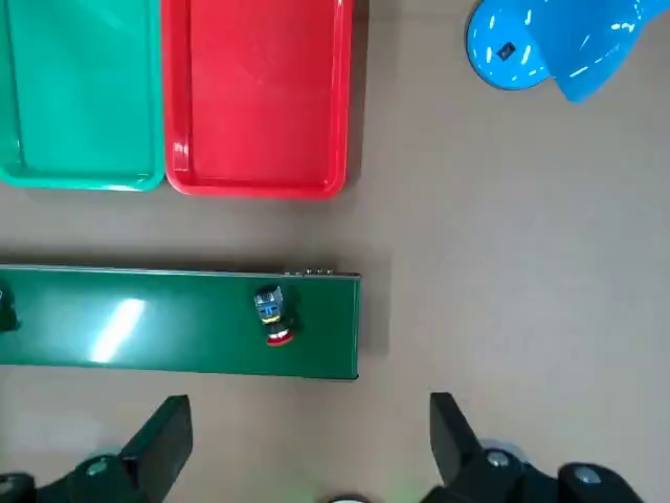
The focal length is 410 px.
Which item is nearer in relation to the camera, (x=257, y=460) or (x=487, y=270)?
(x=487, y=270)

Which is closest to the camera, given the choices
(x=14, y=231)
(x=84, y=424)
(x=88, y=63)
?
(x=88, y=63)

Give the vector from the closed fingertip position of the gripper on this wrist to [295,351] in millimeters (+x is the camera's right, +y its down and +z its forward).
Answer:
(-51, 88, 434)

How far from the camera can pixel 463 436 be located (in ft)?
0.36

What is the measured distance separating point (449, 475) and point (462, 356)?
22.90 inches

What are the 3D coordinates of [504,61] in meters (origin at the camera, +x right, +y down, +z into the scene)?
(0.234, -0.268, 0.562)

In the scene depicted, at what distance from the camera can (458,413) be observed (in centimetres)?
12.1

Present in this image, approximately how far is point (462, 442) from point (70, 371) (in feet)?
2.53

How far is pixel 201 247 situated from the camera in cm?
64.0

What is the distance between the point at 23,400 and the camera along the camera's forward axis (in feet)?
2.29

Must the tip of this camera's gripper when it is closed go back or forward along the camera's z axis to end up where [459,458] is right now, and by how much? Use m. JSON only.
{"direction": "back", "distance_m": 0.051}

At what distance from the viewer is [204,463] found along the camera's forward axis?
708 mm

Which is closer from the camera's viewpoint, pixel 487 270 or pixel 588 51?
pixel 588 51

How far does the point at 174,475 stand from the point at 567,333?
671mm

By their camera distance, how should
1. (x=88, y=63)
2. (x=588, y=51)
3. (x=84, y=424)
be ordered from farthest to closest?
(x=84, y=424) > (x=88, y=63) > (x=588, y=51)

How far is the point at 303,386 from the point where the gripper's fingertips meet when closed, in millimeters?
548

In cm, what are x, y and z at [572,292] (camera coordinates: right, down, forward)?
(37.0, 6.2, 63.1)

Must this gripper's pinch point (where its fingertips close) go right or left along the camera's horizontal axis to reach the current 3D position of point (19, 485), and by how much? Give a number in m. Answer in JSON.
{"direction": "left", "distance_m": 0.063}

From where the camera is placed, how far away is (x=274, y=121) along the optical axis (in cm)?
59.9

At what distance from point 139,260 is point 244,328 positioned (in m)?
0.22

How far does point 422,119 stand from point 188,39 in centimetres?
35.9

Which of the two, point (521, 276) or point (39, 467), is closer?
point (521, 276)

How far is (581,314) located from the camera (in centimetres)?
63.7

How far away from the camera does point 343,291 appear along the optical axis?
1.881ft

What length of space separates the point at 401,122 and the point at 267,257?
289 millimetres

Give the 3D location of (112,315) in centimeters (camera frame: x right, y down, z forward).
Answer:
(-32.7, 9.1, 58.9)

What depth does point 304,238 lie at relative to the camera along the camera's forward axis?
0.63m
